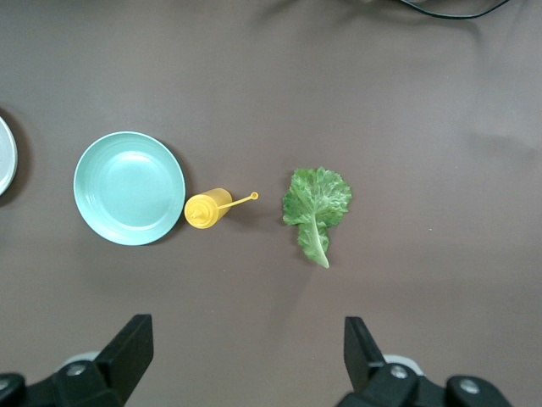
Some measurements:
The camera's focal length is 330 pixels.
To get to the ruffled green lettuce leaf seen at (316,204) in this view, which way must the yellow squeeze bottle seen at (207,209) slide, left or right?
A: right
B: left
A
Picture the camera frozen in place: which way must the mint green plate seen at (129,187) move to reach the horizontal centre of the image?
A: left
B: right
B
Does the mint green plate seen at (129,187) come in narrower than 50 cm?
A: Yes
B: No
A
